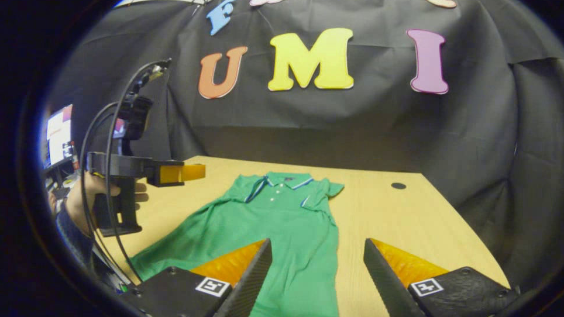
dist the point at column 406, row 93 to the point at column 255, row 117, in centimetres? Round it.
approx. 60cm
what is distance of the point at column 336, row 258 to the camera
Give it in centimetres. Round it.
approx. 28cm
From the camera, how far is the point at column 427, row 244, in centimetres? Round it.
approx. 26cm
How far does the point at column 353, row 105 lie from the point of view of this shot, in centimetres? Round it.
approx. 61cm
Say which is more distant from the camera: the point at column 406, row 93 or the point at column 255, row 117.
the point at column 255, row 117
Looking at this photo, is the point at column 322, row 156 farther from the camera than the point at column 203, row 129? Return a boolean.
false
